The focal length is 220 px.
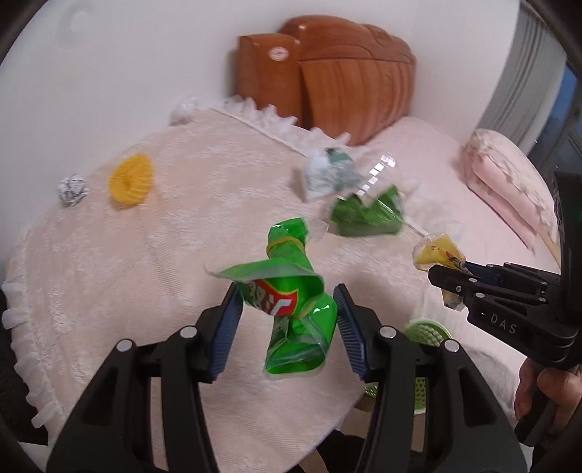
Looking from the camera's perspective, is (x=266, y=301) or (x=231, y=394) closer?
(x=266, y=301)

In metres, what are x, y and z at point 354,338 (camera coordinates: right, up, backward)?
(0.026, -0.039, -0.078)

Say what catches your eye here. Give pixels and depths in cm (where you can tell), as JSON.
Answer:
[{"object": "green basket", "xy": [425, 330], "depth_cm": 53.1}, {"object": "clear plastic wad", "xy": [183, 108]}, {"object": "lace bedspread", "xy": [146, 275]}, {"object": "yellow foam net", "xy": [132, 180]}, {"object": "crumpled paper ball", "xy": [72, 189]}, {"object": "green wrapper", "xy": [291, 291], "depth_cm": 9.2}]

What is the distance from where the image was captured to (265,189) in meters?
0.33

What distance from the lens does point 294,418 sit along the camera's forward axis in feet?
0.54

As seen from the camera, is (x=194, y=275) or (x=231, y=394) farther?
(x=194, y=275)

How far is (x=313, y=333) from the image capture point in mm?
90

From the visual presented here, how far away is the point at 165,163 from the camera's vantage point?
1.161 ft

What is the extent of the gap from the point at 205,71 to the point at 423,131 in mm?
1455

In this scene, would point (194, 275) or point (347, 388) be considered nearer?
point (347, 388)

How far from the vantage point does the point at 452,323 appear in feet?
1.72

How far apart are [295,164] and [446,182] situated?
38.89 inches

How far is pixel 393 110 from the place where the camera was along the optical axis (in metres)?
1.01

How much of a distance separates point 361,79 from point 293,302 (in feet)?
2.86

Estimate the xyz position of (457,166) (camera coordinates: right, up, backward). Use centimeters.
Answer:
(104.8, 43.4, -103.0)

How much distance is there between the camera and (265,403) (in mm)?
171

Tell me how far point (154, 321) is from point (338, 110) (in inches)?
28.80

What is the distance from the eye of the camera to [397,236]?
0.29m
